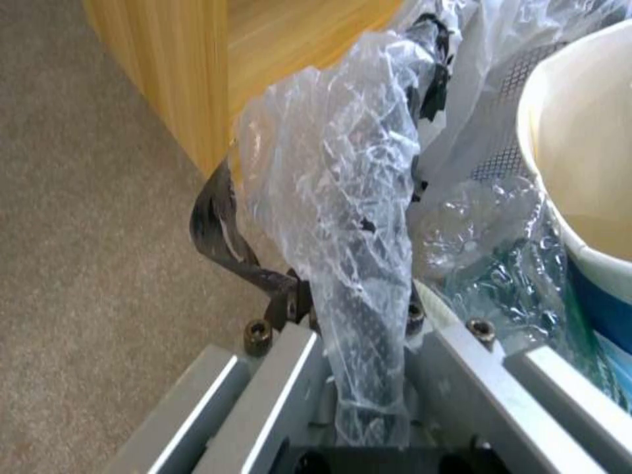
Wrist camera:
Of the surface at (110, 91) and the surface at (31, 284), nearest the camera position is the surface at (31, 284).
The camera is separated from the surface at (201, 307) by 17.5 in.
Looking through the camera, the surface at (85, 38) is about 22.9 in away.
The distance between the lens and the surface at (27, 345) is 15.1 in.
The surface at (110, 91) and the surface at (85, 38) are 4.4 in apart.
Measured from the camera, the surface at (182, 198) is 19.7 in away.
